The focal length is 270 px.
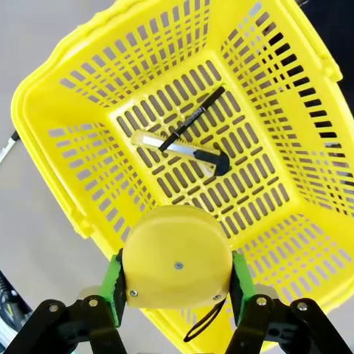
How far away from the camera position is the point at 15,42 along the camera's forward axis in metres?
0.354

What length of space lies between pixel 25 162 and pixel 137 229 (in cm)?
36.1

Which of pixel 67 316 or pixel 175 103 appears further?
pixel 175 103

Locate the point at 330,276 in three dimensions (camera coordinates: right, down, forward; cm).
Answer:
(17.6, 11.3, 25.5)

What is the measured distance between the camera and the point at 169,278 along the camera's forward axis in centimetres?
12.2

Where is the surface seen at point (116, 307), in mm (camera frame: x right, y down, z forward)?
(-26, 57, 105)

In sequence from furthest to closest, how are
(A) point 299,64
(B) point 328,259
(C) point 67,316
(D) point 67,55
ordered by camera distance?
(B) point 328,259
(A) point 299,64
(D) point 67,55
(C) point 67,316

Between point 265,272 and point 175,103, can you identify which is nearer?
point 265,272

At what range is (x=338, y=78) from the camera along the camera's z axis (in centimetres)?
18.8

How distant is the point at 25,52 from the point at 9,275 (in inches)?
16.16

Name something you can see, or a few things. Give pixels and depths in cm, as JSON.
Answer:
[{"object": "yellow basket", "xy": [78, 176], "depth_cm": 23.3}, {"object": "small yellow tape measure", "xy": [175, 256], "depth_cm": 11.9}, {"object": "yellow-and-black utility knife", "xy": [178, 149], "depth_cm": 37.2}, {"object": "slim black pen", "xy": [191, 118], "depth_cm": 36.2}]

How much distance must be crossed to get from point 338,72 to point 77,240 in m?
0.427

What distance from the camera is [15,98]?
0.191 m

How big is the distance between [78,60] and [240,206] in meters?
0.304

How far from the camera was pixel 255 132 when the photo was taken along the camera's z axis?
38.4 centimetres

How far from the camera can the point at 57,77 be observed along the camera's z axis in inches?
8.14

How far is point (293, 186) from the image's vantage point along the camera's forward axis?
0.393 metres

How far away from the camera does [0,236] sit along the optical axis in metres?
0.414
